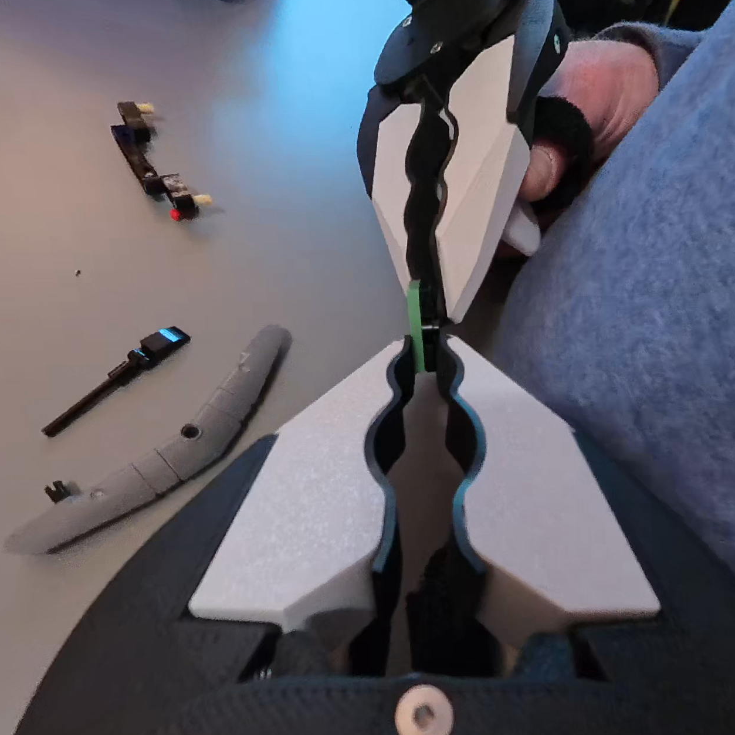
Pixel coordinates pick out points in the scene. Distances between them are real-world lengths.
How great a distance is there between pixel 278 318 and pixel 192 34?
0.251 metres

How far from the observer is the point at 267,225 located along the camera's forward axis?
252 millimetres

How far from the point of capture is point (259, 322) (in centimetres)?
21.6

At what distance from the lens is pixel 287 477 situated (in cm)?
8.6

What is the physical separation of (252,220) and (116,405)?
0.116 m

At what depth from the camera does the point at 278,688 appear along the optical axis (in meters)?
0.051

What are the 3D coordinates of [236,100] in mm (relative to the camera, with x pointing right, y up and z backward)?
(-77, 163, -312)

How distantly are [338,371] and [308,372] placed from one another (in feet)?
0.040

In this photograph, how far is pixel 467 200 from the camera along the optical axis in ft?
0.489

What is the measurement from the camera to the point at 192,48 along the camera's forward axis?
1.108ft

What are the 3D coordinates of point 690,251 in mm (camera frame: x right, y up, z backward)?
(77, 27, -104)

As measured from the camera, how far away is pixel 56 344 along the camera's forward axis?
196 mm

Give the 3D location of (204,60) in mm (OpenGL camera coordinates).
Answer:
(-101, 197, -332)

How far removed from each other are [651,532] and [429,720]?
44 mm

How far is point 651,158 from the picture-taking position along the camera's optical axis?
13.2cm

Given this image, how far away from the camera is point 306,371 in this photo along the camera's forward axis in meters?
0.204
